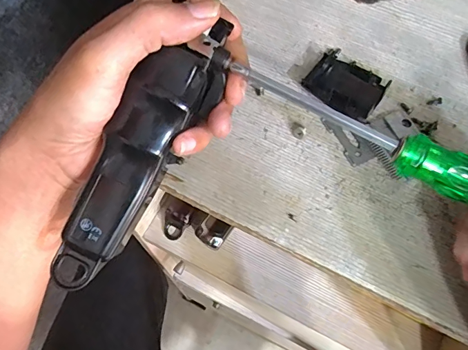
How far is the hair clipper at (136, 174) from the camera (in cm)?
24.8
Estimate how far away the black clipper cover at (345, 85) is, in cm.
29.4
